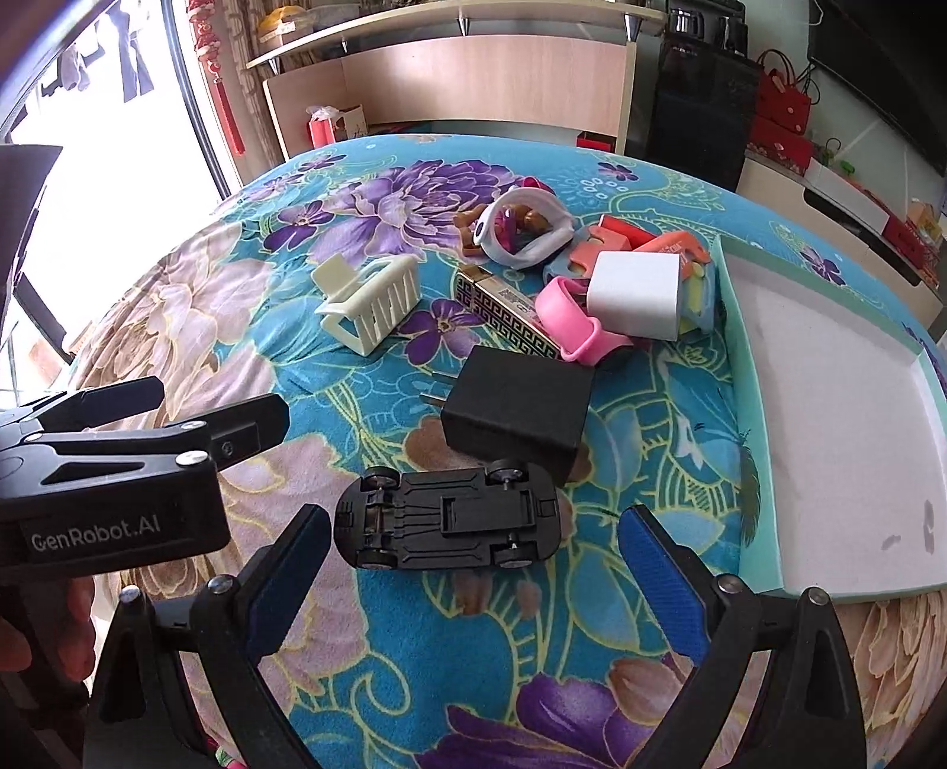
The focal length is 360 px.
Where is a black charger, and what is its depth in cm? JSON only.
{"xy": [518, 414], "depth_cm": 12.7}
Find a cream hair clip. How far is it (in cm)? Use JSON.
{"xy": [370, 304], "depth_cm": 16.2}
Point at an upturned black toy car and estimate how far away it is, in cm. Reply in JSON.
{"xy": [447, 526], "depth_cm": 11.0}
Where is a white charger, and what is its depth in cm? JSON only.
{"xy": [637, 296], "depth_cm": 14.2}
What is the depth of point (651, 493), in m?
0.132
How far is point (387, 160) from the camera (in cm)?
34.6
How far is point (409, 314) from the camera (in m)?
0.194
